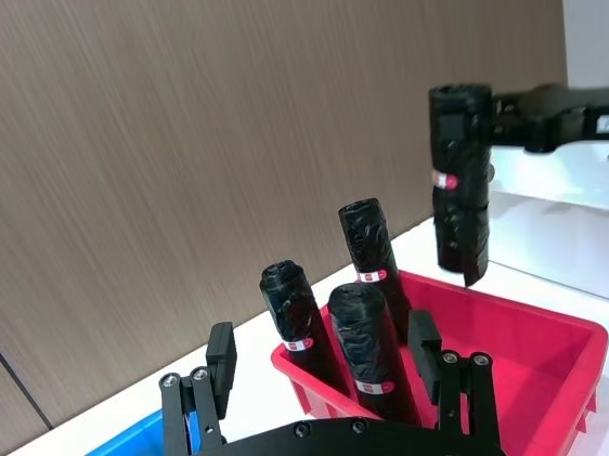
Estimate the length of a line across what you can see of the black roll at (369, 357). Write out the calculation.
Actual size ≈ 3.7 cm
Endpoints: (348, 365), (397, 348)
Size in the image = √((397 − 348)² + (365 − 348)²) = 52 px
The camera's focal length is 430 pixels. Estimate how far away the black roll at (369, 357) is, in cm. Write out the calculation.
Distance = focal length × actual size / size in the image = 430 × 3.7 / 52 = 30.6 cm
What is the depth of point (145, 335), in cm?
55.2
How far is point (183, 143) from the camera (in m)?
0.53
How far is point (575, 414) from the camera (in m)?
0.26
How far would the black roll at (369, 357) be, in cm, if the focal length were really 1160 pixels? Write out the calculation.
Distance = focal length × actual size / size in the image = 1160 × 3.7 / 52 = 82.5 cm
